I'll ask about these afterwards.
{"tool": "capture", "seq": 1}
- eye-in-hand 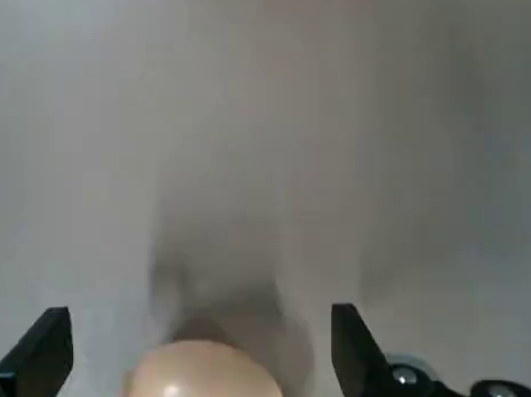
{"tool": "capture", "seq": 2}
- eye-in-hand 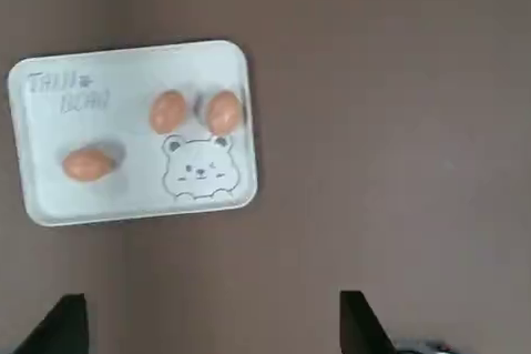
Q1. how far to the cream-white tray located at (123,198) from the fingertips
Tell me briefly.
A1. The fingertips are 446 millimeters from the cream-white tray located at (123,198).

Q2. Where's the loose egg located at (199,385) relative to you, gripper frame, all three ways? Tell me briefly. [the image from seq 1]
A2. Looks like 1 millimeter left, 19 millimeters down and 15 millimeters back.

